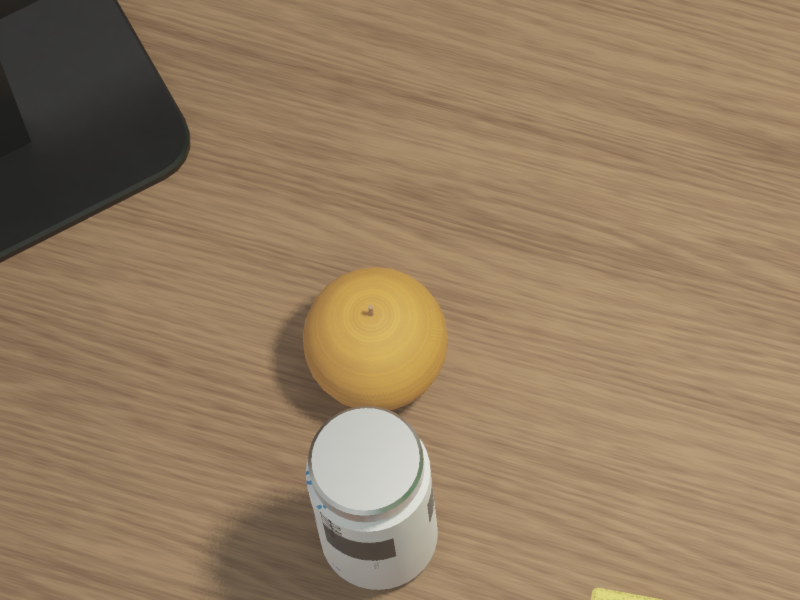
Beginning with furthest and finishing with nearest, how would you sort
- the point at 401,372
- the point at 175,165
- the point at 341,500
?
the point at 175,165, the point at 401,372, the point at 341,500

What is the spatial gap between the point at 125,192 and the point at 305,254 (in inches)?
4.23

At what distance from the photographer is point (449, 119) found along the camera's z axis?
5.424ft

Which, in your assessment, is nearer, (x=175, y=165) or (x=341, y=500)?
(x=341, y=500)

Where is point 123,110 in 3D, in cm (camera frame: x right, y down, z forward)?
(-15.7, -10.7, 165.4)

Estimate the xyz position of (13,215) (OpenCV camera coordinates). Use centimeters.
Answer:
(-21.6, -4.7, 163.3)

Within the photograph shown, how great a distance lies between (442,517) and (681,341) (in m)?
0.16

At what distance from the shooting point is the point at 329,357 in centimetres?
153.8

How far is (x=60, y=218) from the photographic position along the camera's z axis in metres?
1.63

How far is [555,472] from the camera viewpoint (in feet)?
5.15

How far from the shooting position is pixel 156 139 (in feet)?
5.40

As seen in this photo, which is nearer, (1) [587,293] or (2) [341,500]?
(2) [341,500]

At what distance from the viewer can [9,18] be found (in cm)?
168.1

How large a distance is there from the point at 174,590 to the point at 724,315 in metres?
0.33

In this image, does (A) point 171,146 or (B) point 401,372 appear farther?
(A) point 171,146

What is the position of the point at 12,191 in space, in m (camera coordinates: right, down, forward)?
(-0.217, -0.061, 1.639)

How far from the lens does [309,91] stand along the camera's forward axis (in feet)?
5.46

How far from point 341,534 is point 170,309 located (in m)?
0.21

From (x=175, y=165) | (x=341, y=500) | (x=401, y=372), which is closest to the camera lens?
(x=341, y=500)

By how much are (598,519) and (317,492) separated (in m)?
0.19

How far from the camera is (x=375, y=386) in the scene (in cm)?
153.6

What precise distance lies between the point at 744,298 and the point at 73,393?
14.62 inches

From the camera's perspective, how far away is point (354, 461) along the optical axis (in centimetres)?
144.5
